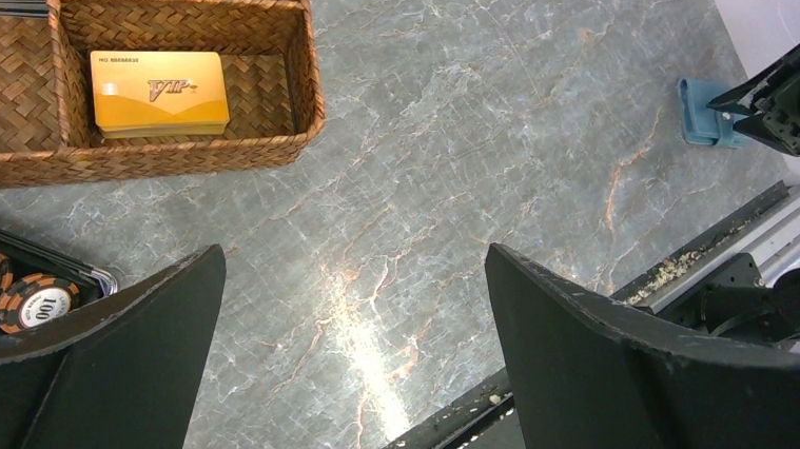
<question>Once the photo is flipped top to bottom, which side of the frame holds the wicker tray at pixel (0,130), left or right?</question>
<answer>left</answer>
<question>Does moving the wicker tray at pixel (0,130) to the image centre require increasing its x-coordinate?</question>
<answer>yes</answer>
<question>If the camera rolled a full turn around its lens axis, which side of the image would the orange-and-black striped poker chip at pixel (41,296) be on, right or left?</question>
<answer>left</answer>
